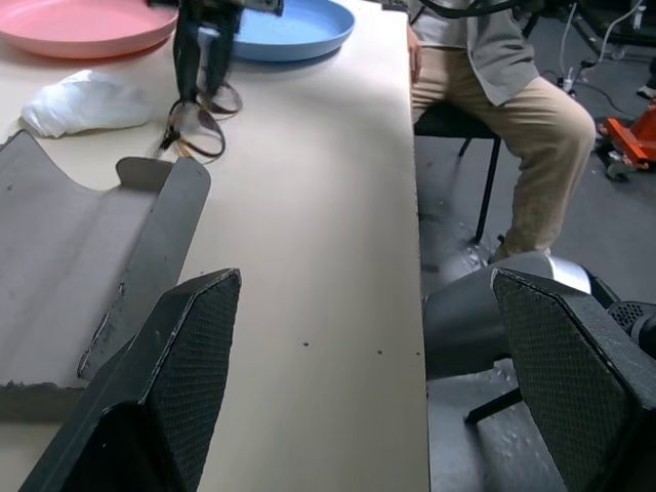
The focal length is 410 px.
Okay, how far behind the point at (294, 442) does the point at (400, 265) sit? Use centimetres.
7.5
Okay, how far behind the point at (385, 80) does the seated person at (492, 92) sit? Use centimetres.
61.8
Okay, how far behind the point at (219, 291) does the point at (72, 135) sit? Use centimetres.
22.1
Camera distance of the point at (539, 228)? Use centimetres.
115.6
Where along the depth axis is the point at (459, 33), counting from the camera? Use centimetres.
106.5
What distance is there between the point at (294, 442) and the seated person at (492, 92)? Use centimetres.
109.5
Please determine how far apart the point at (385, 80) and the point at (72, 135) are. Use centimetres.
29.8
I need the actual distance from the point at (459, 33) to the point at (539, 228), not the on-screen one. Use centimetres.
58.3
